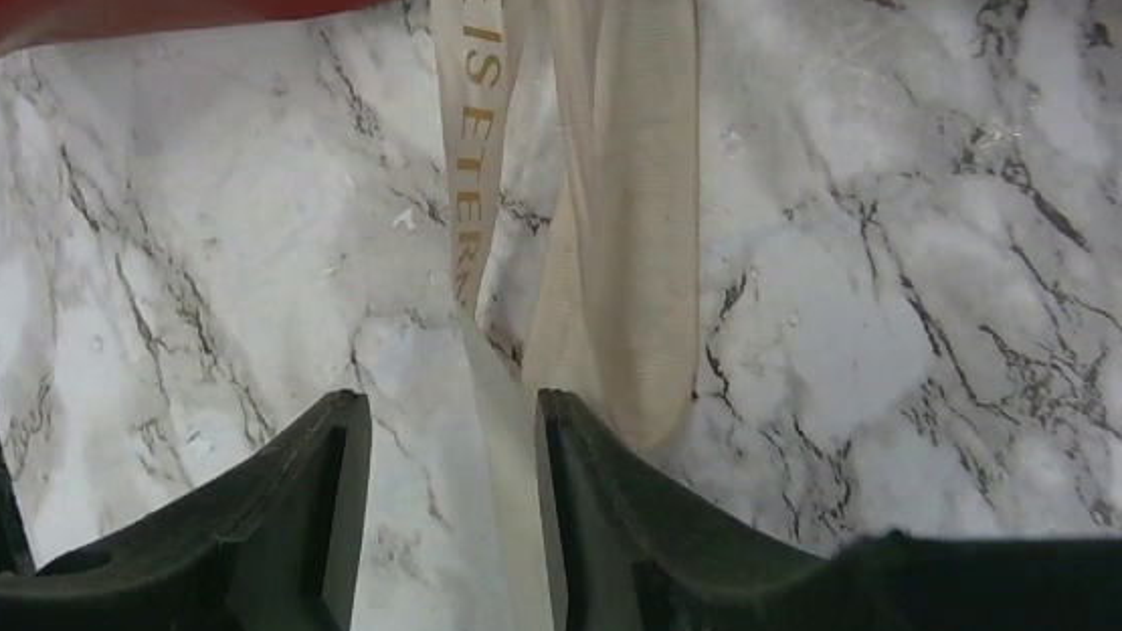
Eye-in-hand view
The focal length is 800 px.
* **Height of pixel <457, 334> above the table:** 0.0 cm
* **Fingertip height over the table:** 4.2 cm
